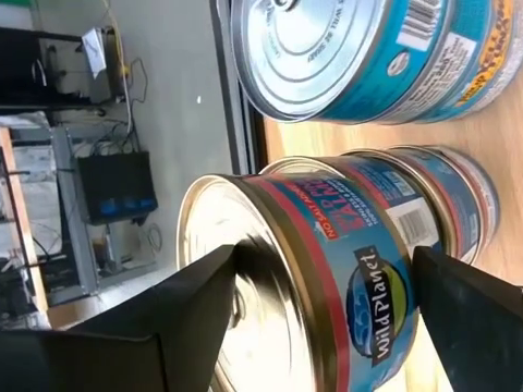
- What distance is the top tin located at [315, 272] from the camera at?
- 89 millimetres
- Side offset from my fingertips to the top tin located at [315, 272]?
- left by 5 millimetres
